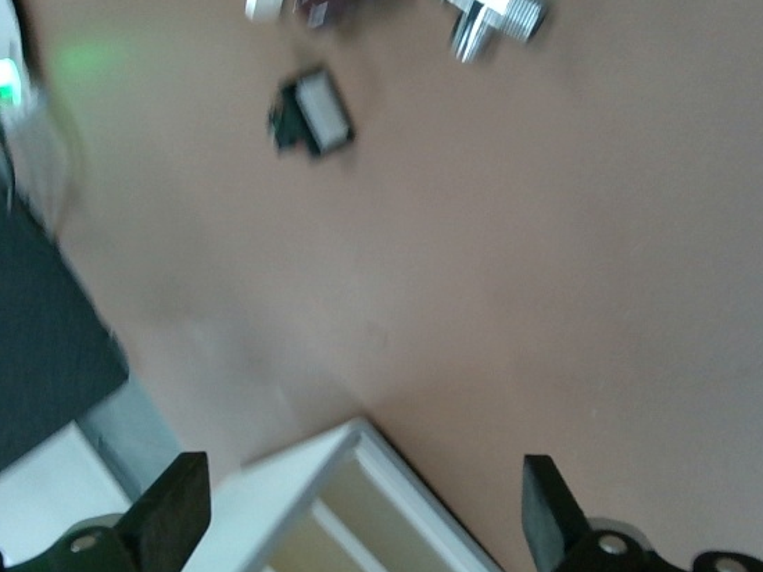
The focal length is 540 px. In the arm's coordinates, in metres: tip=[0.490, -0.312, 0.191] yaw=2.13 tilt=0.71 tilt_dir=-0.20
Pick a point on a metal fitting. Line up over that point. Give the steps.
Metal fitting: at (486, 4)
Where the gripper would land: (553, 223)
Gap right in the picture ≈ -0.041 m
Gap up in the picture ≈ 0.113 m
Picture right, in the arm's axes = (cos(yaw), sin(yaw)) = (cos(2.13), sin(2.13)) = (-0.531, 0.848)
Picture up, in the arm's axes = (-sin(yaw), cos(yaw)) = (-0.848, -0.531)
Move = gap right × picture right + gap up × picture up = -0.041 × (-0.531, 0.848) + 0.113 × (-0.848, -0.531) = (-0.074, -0.095) m
Target = tip + move = (0.490, -0.312) + (-0.074, -0.095) = (0.416, -0.407) m
Distance to move = √((-0.074)² + (-0.095)²) = 0.120 m
Lined up before moving (within 0.02 m)? 0.120 ≥ 0.02, so no
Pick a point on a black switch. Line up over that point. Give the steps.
Black switch: at (312, 115)
Where the gripper would land: (553, 223)
Gap right in the picture ≈ -0.149 m
Gap up in the picture ≈ 0.048 m
Picture right, in the arm's axes = (cos(yaw), sin(yaw)) = (cos(2.13), sin(2.13)) = (-0.531, 0.848)
Picture up, in the arm's axes = (-sin(yaw), cos(yaw)) = (-0.848, -0.531)
Move = gap right × picture right + gap up × picture up = -0.149 × (-0.531, 0.848) + 0.048 × (-0.848, -0.531) = (0.038, -0.152) m
Target = tip + move = (0.490, -0.312) + (0.038, -0.152) = (0.528, -0.464) m
Distance to move = √(0.038² + (-0.152)²) = 0.157 m
Lined up before moving (within 0.02 m)? 0.157 ≥ 0.02, so no
